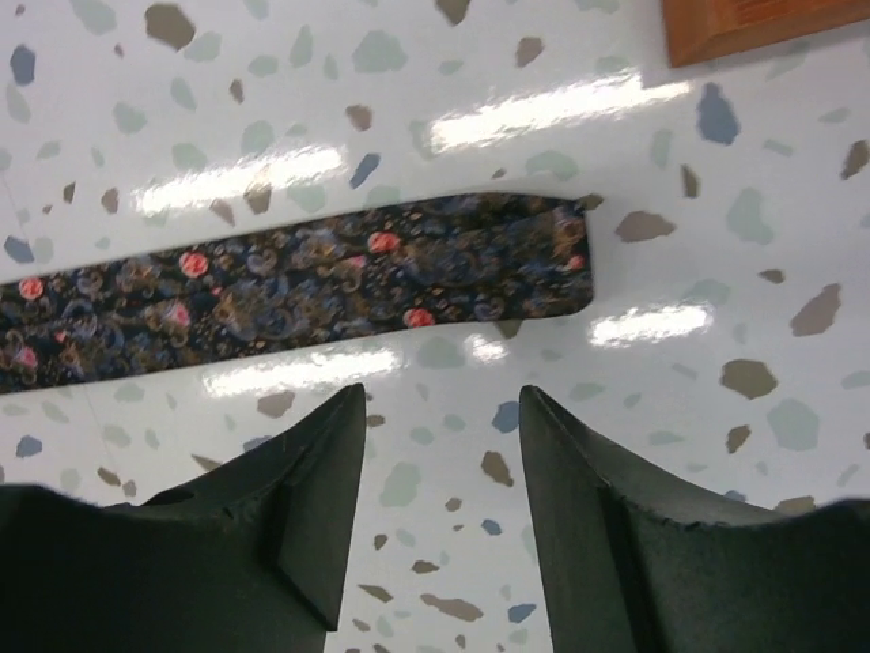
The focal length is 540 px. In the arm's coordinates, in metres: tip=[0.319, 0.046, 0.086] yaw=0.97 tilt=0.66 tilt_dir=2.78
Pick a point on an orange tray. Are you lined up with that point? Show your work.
Orange tray: at (704, 27)
Spot straight below the gripper: (476, 335)
Offset right in the picture: about 0.068 m
Offset up in the picture: about 0.100 m
Picture right, in the arm's axes = (cos(yaw), sin(yaw)) = (cos(0.97), sin(0.97)) = (0.565, 0.825)
Picture up, in the arm's axes = (-sin(yaw), cos(yaw)) = (-0.825, 0.565)
Move = offset right * picture right + offset up * picture up = 0.068 * (0.565, 0.825) + 0.100 * (-0.825, 0.565) = (-0.044, 0.113) m
New position = tip + move = (0.319, 0.046) + (-0.044, 0.113) = (0.275, 0.159) m
Distance to move = sqrt((-0.044)^2 + 0.113^2) = 0.121 m
Lined up (within 0.02 m)? 0.121 >= 0.02, so no
